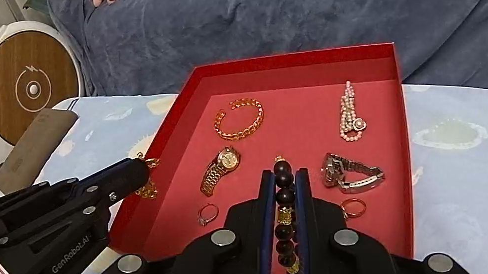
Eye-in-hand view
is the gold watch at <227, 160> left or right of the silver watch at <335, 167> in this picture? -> Left
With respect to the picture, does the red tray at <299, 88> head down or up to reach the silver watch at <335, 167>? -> Down
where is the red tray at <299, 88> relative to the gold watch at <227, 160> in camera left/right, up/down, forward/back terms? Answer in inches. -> 2.9 inches right, 2.9 inches up, 2.5 inches forward
